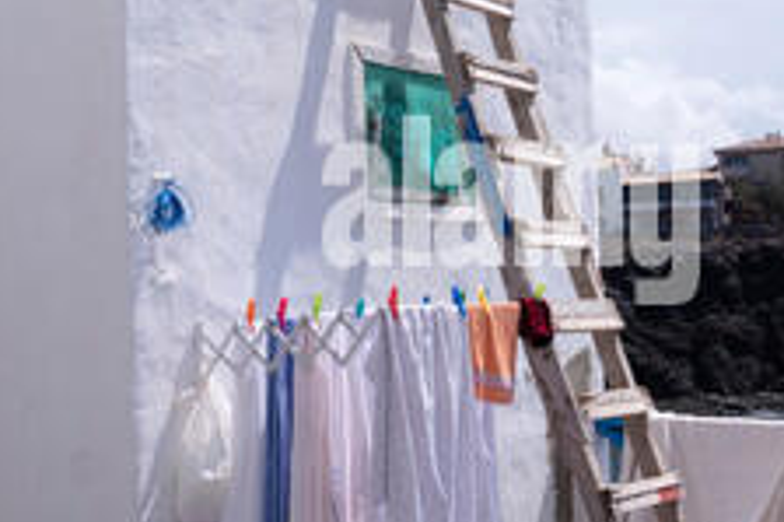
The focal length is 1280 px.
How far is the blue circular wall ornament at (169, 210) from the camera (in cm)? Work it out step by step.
Edge pixels: (166, 177), (166, 235)
Real size ≈ 20.3 cm
Size in pixels = 235 − 177 = 58 px
Depth = focal length × real size / size in pixels = 1280 × 20.3 / 58 = 448.0 cm
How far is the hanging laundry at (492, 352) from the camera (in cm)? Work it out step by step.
Edge pixels: (492, 301), (492, 404)
Real size ≈ 37.5 cm
Size in pixels = 404 − 301 = 103 px
Depth = focal length × real size / size in pixels = 1280 × 37.5 / 103 = 466.0 cm
